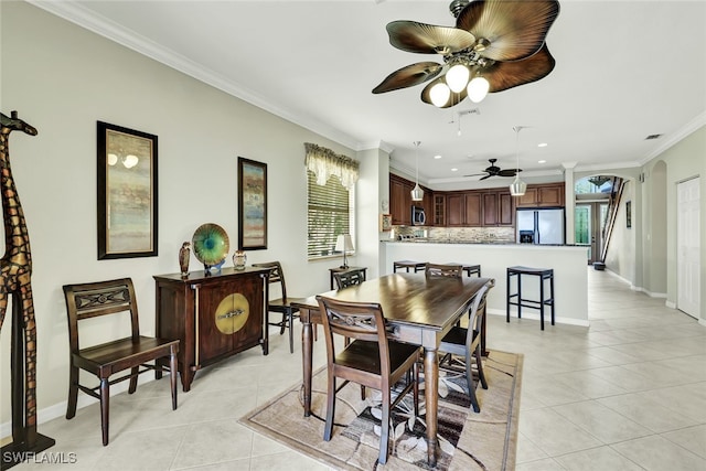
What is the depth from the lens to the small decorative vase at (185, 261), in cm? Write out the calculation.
Edges: (185, 241), (183, 277)
True span parallel to the image plane ≈ 28.3 cm
Span in the image = √((185 - 183)² + (277 - 241)²) = 36 px
Focal length ≈ 340 px
Distance from the camera = focal length × true span / span in the image = 340 × 28.3 / 36 = 267.3 cm
